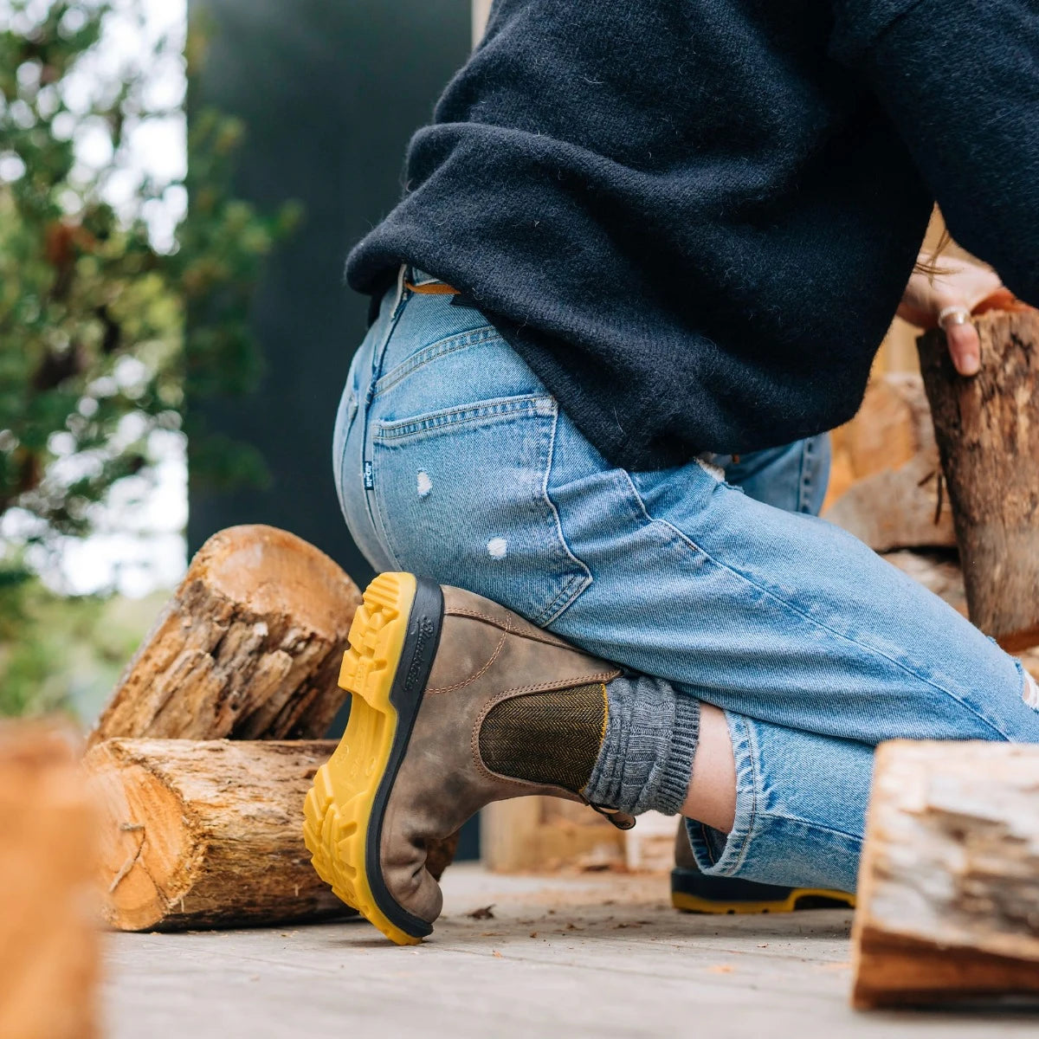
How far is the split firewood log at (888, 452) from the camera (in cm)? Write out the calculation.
Edges: (887, 374), (886, 552)
True size ≈ 31.0 cm
Size in pixels = √((887 − 886)² + (552 − 374)²) = 178 px
Focal length ≈ 1210 px
Depth = focal length × true size / size in pixels = 1210 × 31.0 / 178 = 210.7 cm
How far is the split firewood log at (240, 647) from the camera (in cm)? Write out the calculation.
Edges: (112, 696), (346, 696)
True size ≈ 31.3 cm
Size in pixels = 346 − 112 = 234 px
Depth = focal length × true size / size in pixels = 1210 × 31.3 / 234 = 161.9 cm
